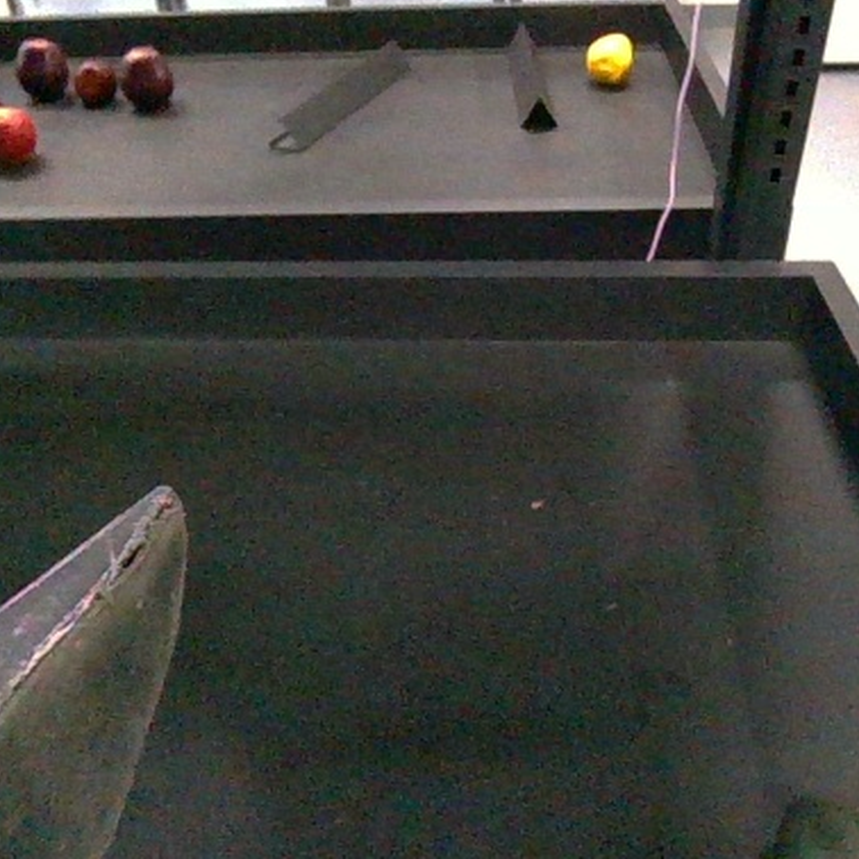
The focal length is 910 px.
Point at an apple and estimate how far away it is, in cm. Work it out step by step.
Location: (5, 132)
Opposite edges: (5, 107), (5, 164)
Apparent span = 164 − 107 = 57 px
True span ≈ 7.2 cm
Distance from the camera = focal length × true span / apparent span = 910 × 7.2 / 57 = 114.9 cm
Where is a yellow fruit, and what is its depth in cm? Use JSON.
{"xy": [610, 53], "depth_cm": 132.1}
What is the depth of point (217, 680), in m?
0.53
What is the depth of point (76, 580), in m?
0.08
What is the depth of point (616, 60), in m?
1.32
